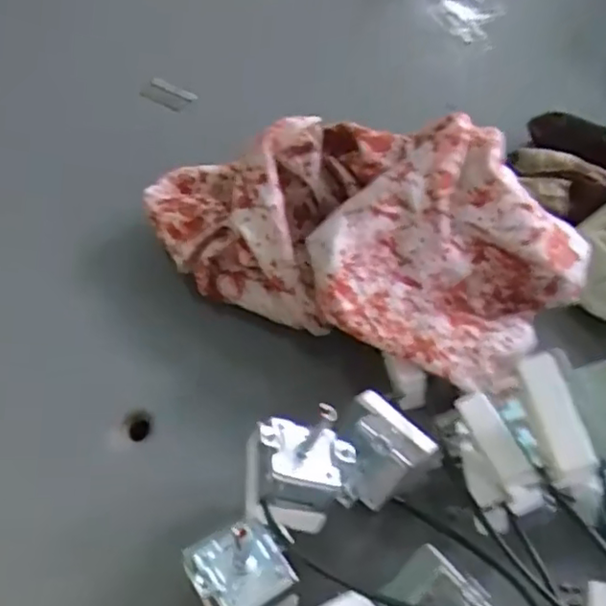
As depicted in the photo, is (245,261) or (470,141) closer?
(470,141)

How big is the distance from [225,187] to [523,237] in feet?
0.536

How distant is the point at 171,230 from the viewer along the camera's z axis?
335 mm

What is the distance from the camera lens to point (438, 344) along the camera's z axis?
27.4 centimetres

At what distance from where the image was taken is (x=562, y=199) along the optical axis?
0.362m

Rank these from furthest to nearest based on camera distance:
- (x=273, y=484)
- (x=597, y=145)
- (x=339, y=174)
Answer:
(x=597, y=145) → (x=339, y=174) → (x=273, y=484)

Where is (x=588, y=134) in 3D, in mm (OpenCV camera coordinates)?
(171, -101, 382)

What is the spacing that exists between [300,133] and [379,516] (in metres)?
0.186

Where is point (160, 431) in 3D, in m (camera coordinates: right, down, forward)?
(-0.066, 0.059, 0.296)

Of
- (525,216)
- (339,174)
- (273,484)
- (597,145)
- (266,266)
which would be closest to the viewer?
(273,484)

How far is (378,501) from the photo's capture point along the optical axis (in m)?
0.249

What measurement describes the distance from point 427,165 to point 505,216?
0.134ft

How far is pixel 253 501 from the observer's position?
9.03 inches

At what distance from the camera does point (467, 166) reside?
0.902ft

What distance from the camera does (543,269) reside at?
287mm

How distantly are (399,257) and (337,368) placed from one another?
6.0 cm

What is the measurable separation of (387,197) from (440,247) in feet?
0.107

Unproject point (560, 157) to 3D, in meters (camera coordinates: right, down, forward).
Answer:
(0.152, -0.086, 0.378)

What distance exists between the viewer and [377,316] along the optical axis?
280mm

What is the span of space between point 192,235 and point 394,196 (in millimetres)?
113

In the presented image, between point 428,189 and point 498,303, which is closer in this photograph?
point 428,189

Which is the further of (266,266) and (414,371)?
(266,266)

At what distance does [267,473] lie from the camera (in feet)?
0.727
